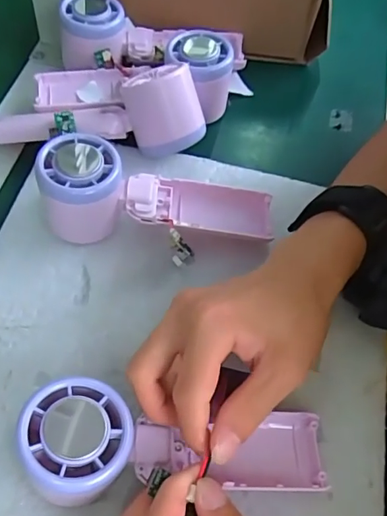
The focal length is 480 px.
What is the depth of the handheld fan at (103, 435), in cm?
25.1
